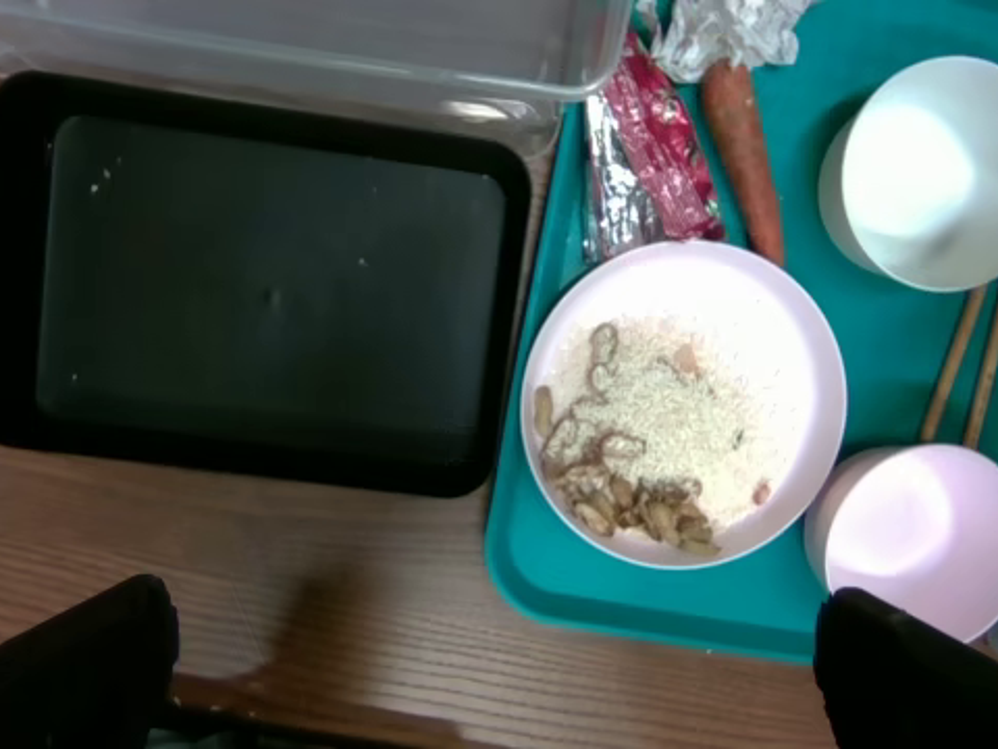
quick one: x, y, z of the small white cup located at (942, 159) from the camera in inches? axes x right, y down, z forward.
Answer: (9.9, -4.9, 15.0)
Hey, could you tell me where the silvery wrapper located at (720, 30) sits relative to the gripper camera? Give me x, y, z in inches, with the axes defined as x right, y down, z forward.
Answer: (4.5, -7.1, 13.7)
